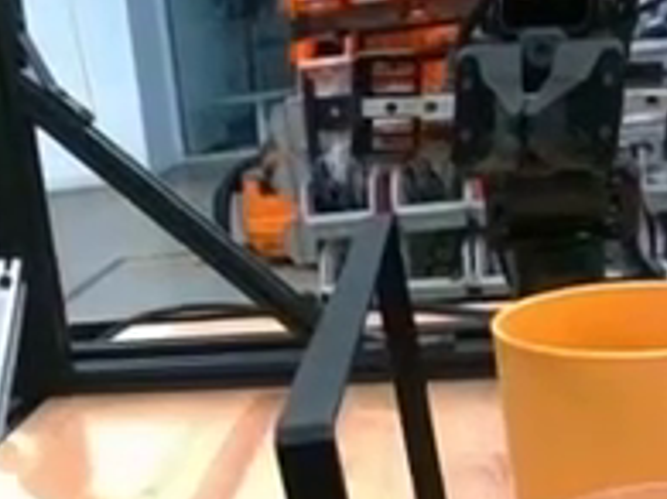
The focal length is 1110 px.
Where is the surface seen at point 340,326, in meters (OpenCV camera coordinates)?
(0.001, 0.017, 0.248)

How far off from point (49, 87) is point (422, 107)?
28.0 centimetres

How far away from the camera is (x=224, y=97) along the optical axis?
17.571 ft

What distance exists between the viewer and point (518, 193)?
2.375 ft

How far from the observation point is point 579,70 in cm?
56.9

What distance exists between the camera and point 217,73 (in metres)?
5.338

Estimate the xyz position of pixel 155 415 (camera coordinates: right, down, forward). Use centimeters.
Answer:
(-12.1, 11.2, 74.4)

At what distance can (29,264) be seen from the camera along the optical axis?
2.564 ft

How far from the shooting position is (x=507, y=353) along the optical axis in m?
0.345

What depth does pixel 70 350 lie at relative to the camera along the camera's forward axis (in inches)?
31.85

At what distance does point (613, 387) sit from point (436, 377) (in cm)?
44.1

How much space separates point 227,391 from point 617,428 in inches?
18.89

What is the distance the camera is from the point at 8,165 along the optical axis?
0.764 meters

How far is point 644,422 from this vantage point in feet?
1.068

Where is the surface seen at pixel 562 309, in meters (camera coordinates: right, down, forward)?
(0.071, 0.021, 0.384)
